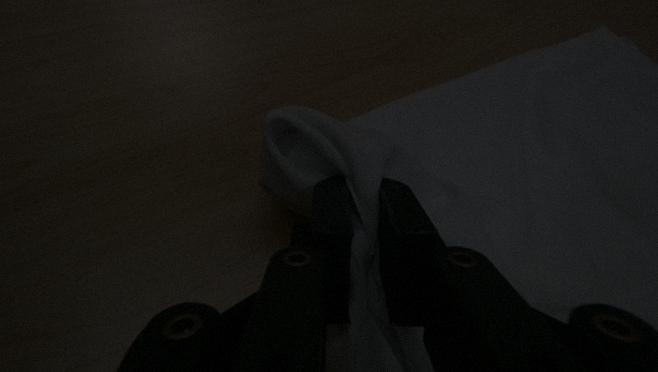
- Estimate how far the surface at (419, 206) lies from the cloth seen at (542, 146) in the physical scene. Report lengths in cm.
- 12.7cm.
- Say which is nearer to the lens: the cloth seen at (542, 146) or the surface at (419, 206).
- The surface at (419, 206).
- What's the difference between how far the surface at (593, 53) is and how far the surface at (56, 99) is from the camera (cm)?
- 9.1cm.
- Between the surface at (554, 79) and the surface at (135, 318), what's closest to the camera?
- The surface at (135, 318).
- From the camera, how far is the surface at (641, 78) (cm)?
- 22.1cm.
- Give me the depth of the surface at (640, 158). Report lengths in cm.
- 18.0cm.
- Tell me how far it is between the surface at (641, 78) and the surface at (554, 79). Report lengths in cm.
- 6.9cm.
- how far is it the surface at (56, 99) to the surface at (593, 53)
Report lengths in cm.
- 31.3cm.
